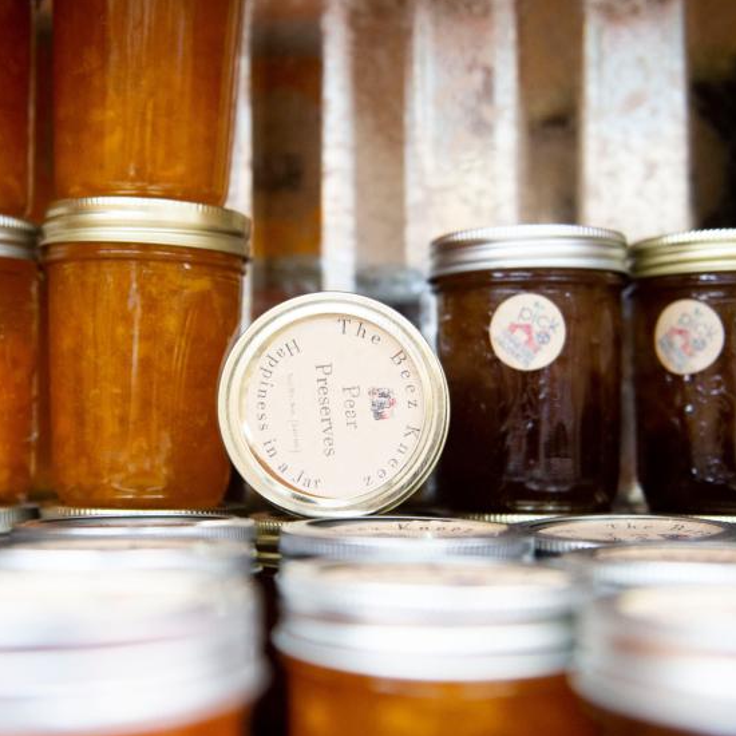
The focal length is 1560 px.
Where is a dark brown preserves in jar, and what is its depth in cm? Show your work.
Location: (731, 371)
Edge pixels: (728, 513), (731, 229)
Apparent size = sqrt((731 - 728)^2 + (513 - 229)^2) = 284 px
Actual size ≈ 9.0 cm
Depth = focal length * actual size / apparent size = 1560 * 9.0 / 284 = 49.4 cm
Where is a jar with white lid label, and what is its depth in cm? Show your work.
Location: (530, 367)
Edge pixels: (530, 225), (533, 509)
Apparent size = sqrt((533 - 530)^2 + (509 - 225)^2) = 284 px
Actual size ≈ 8.9 cm
Depth = focal length * actual size / apparent size = 1560 * 8.9 / 284 = 48.9 cm
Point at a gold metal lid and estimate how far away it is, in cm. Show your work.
Location: (332, 407)
Edge pixels: (225, 364), (442, 447)
Apparent size = sqrt((442 - 225)^2 + (447 - 364)^2) = 232 px
Actual size ≈ 7.0 cm
Depth = focal length * actual size / apparent size = 1560 * 7.0 / 232 = 47.1 cm
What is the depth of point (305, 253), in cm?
58.5
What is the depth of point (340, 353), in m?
0.47
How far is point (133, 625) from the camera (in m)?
0.32
